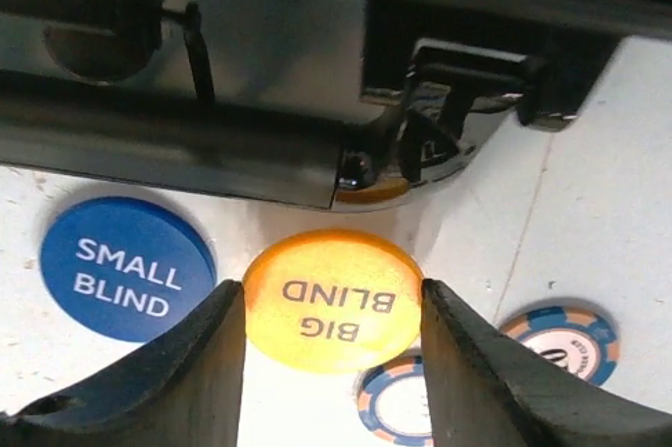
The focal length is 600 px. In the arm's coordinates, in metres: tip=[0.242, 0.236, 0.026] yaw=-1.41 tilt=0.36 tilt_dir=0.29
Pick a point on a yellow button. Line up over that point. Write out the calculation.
Yellow button: at (334, 280)
Going straight down, the gripper lands at: (335, 292)
Offset right in the picture ≈ 0.000 m
Offset up in the picture ≈ 0.006 m
Picture right, in the arm's axes = (cos(yaw), sin(yaw)) = (cos(-1.41), sin(-1.41)) = (0.160, -0.987)
Picture up, in the arm's axes = (-sin(yaw), cos(yaw)) = (0.987, 0.160)
Move = offset right × picture right + offset up × picture up = 0.000 × (0.160, -0.987) + 0.006 × (0.987, 0.160) = (0.006, 0.001) m
Goal = tip + move = (0.242, 0.236) + (0.006, 0.001) = (0.248, 0.237) m
Length of the move = √(0.006² + 0.001²) = 0.006 m
Lined up before the move (within 0.02 m)? 0.006 < 0.02, so yes
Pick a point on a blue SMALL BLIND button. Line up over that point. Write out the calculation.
Blue SMALL BLIND button: at (127, 262)
Going straight down, the gripper lands at: (335, 292)
Offset right in the picture ≈ -0.059 m
Offset up in the picture ≈ -0.002 m
Picture right, in the arm's axes = (cos(yaw), sin(yaw)) = (cos(-1.41), sin(-1.41)) = (0.160, -0.987)
Picture up, in the arm's axes = (-sin(yaw), cos(yaw)) = (0.987, 0.160)
Move = offset right × picture right + offset up × picture up = -0.059 × (0.160, -0.987) + (-0.002) × (0.987, 0.160) = (-0.011, 0.058) m
Goal = tip + move = (0.242, 0.236) + (-0.011, 0.058) = (0.231, 0.294) m
Length of the move = √((-0.011)² + 0.058²) = 0.059 m
Lined up before the move (within 0.02 m)? 0.059 ≥ 0.02, so no
